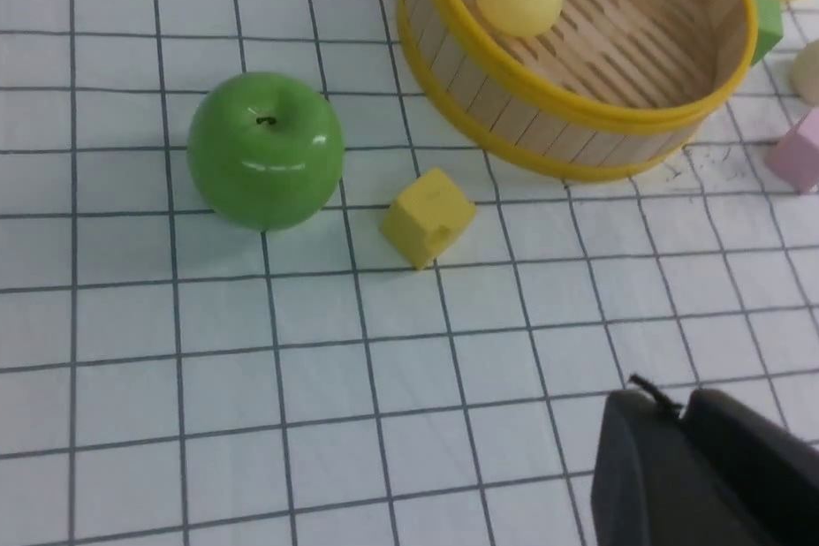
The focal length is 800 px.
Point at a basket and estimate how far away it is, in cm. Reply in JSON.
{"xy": [558, 112], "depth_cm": 44.3}
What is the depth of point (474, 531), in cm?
39.5
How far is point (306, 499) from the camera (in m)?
0.380
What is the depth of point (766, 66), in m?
0.628
